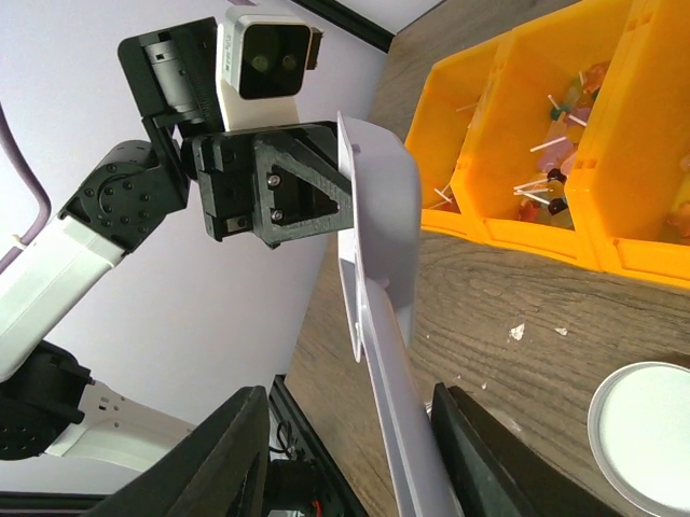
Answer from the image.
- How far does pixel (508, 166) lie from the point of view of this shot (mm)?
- 371 mm
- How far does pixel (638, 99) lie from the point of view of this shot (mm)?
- 248 mm
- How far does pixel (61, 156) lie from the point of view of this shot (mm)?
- 689 mm
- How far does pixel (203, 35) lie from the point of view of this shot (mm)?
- 276 mm
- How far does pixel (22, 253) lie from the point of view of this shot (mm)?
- 332 mm
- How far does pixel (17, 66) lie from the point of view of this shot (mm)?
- 653 mm
